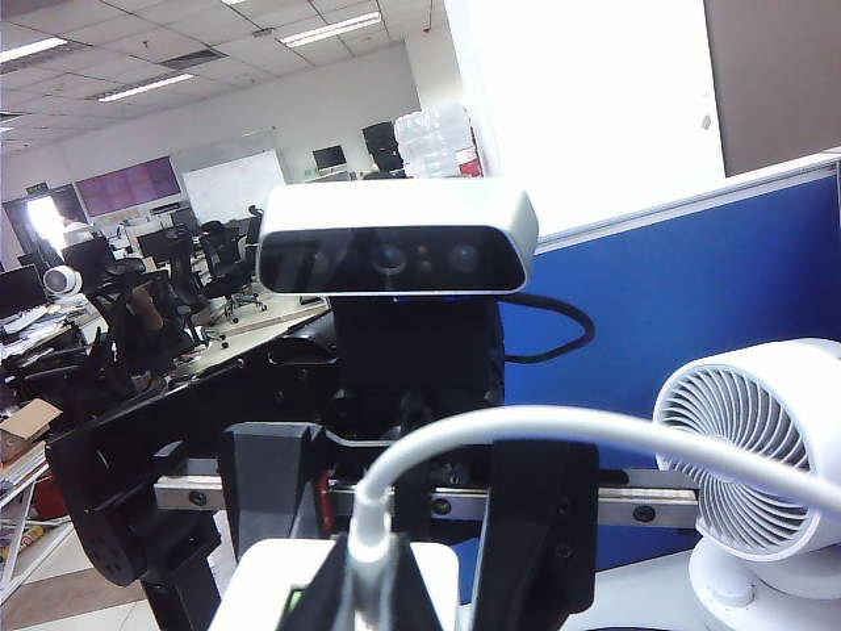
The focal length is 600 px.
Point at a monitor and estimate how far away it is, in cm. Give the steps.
Position in the image: (21, 289)
Edges: (12, 271), (24, 309)
Span in the image = √((24 - 12)² + (309 - 271)²) = 40 px
True span ≈ 24.5 cm
Distance from the camera = focal length · true span / span in the image = 600 · 24.5 / 40 = 367.5 cm
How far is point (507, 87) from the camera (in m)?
1.904
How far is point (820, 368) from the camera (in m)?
0.541
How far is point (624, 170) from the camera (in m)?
1.967
